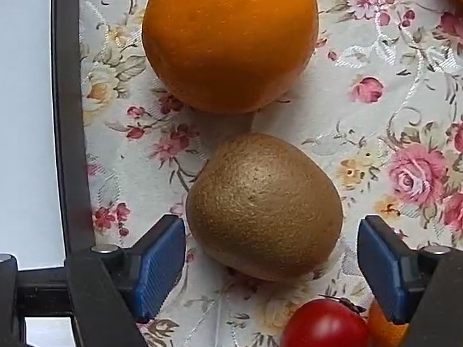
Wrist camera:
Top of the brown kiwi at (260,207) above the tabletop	4.2cm
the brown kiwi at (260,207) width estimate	5.4cm
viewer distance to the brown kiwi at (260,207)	16.1cm
